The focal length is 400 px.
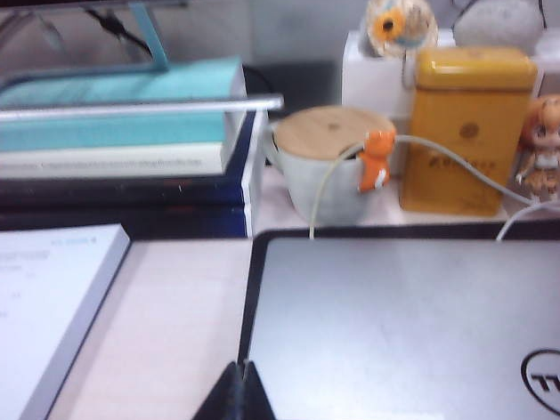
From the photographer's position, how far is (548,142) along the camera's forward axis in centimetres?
33.2

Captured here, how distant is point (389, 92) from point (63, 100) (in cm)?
30.7

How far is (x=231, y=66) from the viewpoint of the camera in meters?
0.455

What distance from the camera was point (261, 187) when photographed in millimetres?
414

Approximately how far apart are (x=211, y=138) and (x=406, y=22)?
19.4 centimetres

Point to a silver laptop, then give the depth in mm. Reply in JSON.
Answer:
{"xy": [403, 327], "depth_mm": 232}

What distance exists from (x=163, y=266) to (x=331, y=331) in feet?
0.514

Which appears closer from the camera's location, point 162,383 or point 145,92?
point 162,383

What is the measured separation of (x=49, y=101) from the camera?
0.392m

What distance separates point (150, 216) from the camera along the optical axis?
34.5cm

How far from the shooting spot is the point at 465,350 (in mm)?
217

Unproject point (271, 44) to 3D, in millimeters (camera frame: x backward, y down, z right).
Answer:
(-529, -216, -10)

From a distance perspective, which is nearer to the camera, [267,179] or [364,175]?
[364,175]

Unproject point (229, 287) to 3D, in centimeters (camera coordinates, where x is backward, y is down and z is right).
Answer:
(-30.3, 5.8, -3.8)

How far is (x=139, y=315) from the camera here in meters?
0.285

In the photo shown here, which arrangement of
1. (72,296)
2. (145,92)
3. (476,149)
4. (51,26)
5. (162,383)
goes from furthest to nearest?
(51,26)
(145,92)
(476,149)
(72,296)
(162,383)

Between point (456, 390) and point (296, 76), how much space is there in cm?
44.7

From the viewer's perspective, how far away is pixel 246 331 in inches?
10.37

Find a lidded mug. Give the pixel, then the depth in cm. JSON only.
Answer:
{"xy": [332, 171], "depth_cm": 30.9}
